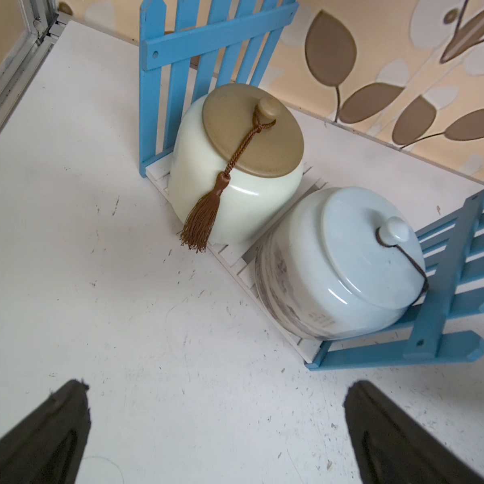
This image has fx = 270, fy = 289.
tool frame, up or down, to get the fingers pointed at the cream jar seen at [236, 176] Up
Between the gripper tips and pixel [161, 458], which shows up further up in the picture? The gripper tips
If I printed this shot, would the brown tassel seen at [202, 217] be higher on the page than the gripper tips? Yes
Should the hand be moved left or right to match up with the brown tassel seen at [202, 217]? Left
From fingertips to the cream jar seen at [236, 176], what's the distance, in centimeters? 16.6 cm
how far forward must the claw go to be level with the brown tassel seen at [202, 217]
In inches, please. 6.8 in
